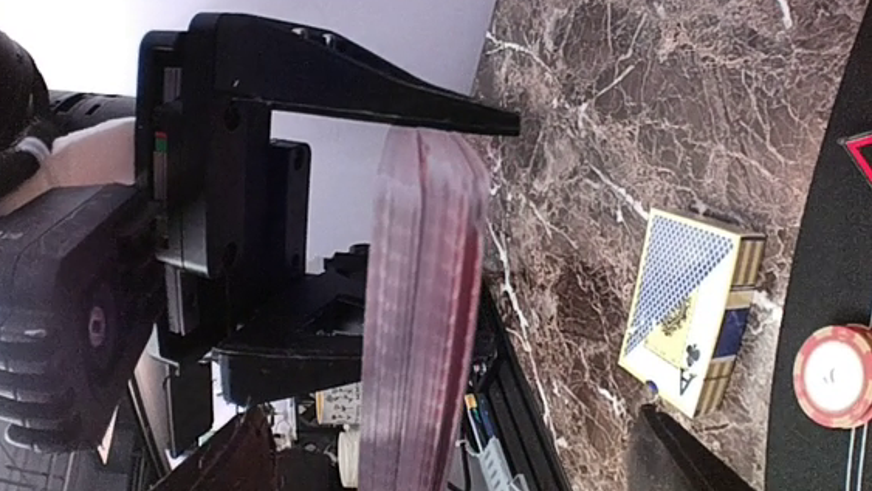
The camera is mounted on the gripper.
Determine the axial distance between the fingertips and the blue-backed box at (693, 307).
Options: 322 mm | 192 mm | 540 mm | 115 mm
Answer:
115 mm
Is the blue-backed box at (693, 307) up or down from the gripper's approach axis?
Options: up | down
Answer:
down
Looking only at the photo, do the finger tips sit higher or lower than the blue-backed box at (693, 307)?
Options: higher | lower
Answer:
lower
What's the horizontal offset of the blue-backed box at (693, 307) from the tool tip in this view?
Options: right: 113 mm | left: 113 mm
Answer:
right: 113 mm
